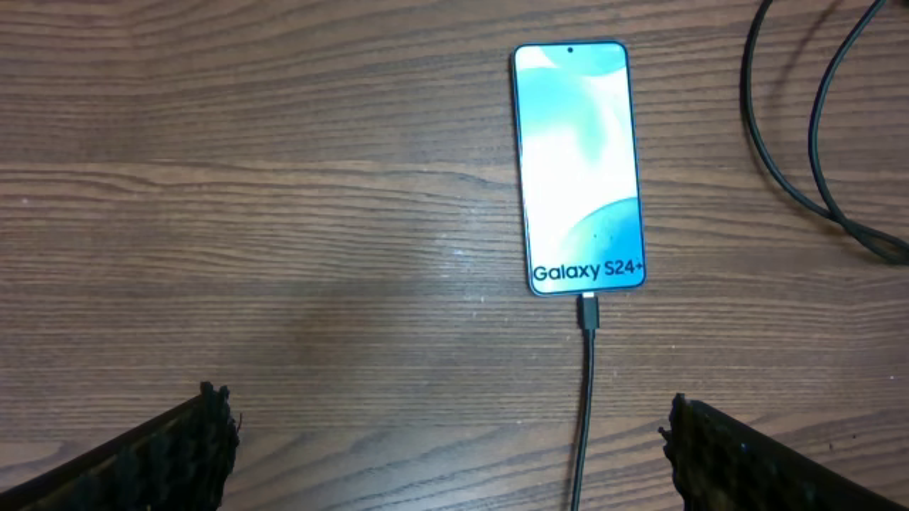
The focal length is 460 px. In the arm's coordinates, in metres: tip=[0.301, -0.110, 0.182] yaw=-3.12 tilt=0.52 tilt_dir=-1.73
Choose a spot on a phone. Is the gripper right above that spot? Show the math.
Phone: pixel (570, 75)
Where the gripper would land: (420, 327)
Error right in the image ≈ 0.090 m
Error up in the image ≈ 0.159 m
Image right, in the arm's axes = (cos(yaw), sin(yaw)) = (cos(-3.12), sin(-3.12)) = (-1.000, -0.022)
Image up, in the arm's axes = (-sin(yaw), cos(yaw)) = (0.022, -1.000)
Move = error right * image right + error up * image up = 0.090 * (-1.000, -0.022) + 0.159 * (0.022, -1.000) = (-0.087, -0.161) m
Target = tip + move = (0.301, -0.110) + (-0.087, -0.161) = (0.214, -0.271) m
Distance to move = sqrt((-0.087)^2 + (-0.161)^2) = 0.183 m
Lined up (within 0.02 m)? 0.183 >= 0.02, so no
